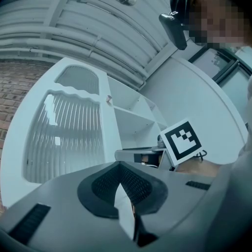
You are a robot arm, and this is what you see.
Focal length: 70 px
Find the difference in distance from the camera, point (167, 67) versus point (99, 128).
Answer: about 85.3 centimeters
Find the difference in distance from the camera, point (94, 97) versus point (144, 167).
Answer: about 16.5 centimeters
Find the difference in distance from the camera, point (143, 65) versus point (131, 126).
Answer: about 75.3 centimeters
